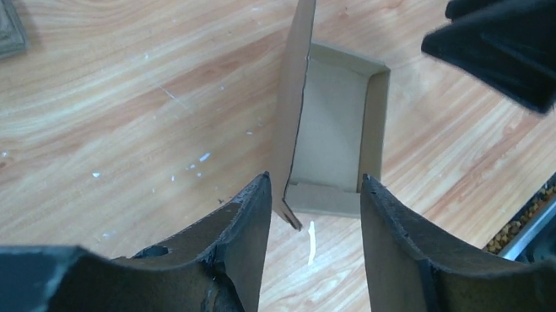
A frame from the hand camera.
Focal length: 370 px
How far should you strafe to line up with the cardboard at pixel x=331, y=107? Measure in metres.
right 0.012 m
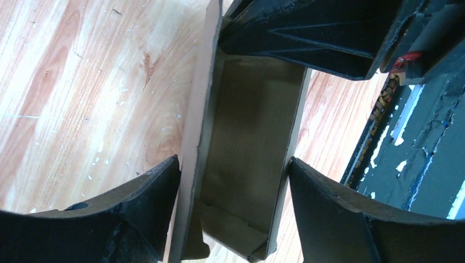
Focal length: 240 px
How far should you strafe to line up with the cardboard at pixel x=249, y=90? Measure in metres.
right 0.009 m
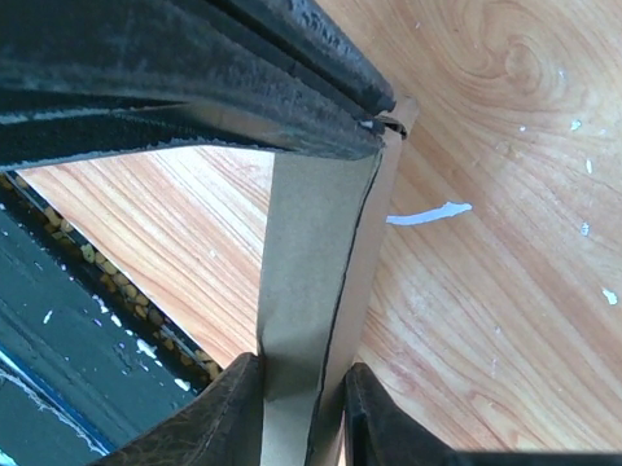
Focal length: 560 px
How far should you strafe to line up with the cardboard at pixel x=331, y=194? Measure in metres.
right 0.007 m
